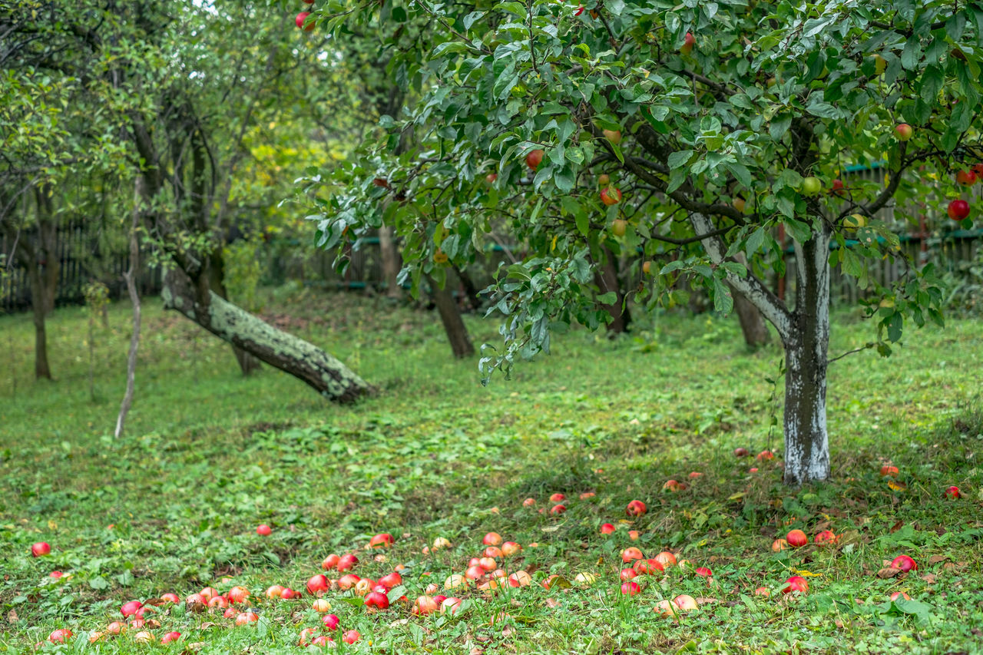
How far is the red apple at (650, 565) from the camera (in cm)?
322.7
